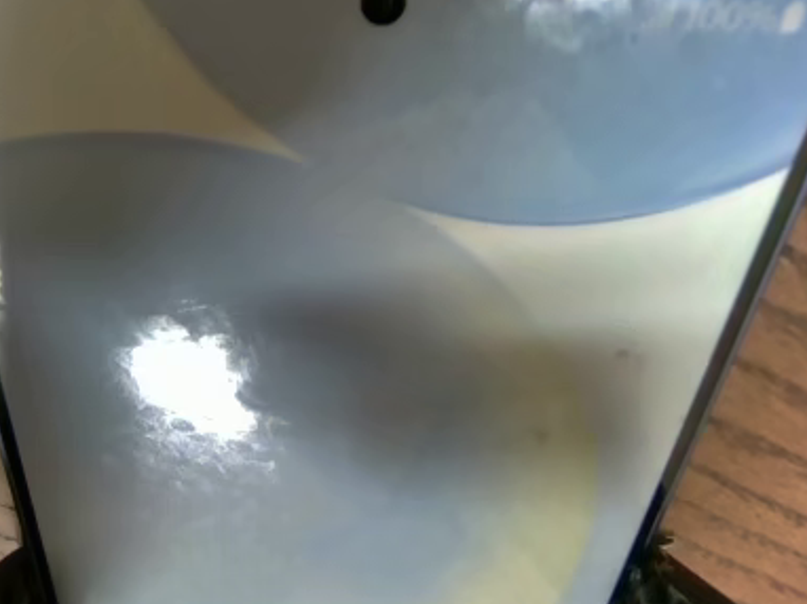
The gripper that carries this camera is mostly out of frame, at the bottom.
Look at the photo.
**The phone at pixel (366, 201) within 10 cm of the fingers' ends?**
yes

